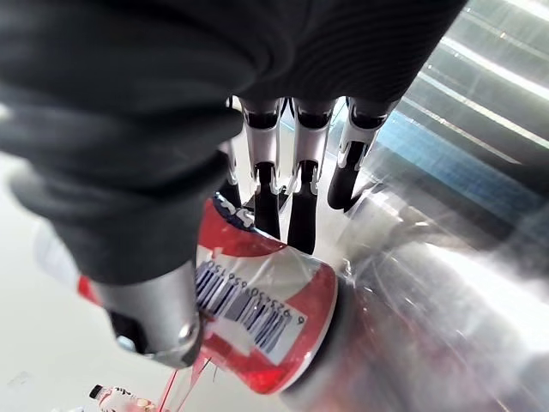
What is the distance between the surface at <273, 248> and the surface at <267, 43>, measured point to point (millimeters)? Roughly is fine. Approx. 71 mm.
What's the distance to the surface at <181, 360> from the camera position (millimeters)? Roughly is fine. Approx. 80 mm.
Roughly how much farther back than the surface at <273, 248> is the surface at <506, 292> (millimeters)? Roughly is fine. Approx. 34 mm.
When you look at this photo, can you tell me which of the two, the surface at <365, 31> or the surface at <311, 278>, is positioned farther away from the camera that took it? The surface at <311, 278>.
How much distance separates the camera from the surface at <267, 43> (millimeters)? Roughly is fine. Approx. 55 mm.
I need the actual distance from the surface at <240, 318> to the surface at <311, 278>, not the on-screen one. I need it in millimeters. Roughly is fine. Approx. 31 mm.
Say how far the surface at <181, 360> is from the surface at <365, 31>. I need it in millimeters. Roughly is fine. Approx. 104 mm.
